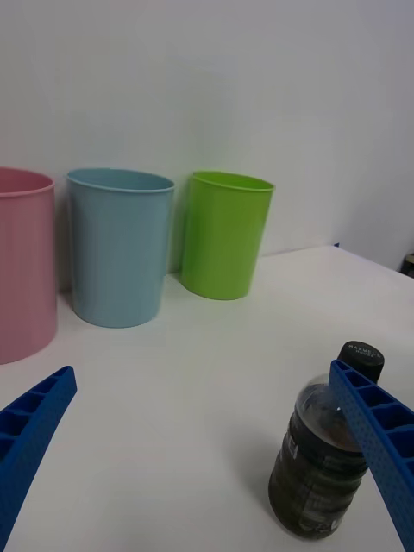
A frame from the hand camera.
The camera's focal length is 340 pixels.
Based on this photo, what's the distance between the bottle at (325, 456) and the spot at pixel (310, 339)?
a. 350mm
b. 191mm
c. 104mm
a. 350mm
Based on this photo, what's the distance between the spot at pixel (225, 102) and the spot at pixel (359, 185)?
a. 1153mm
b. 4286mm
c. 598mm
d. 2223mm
c. 598mm
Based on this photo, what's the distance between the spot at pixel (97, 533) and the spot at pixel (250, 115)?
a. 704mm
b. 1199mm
a. 704mm
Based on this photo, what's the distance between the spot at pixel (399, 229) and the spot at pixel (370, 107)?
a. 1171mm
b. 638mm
b. 638mm
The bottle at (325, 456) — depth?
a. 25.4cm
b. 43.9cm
a. 25.4cm
